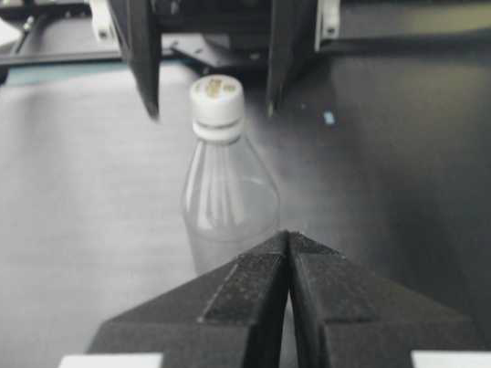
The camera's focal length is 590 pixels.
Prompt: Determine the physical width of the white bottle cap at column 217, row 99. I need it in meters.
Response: I'd put it at 0.030m.

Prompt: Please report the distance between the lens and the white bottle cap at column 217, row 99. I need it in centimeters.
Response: It's about 33.2cm away.

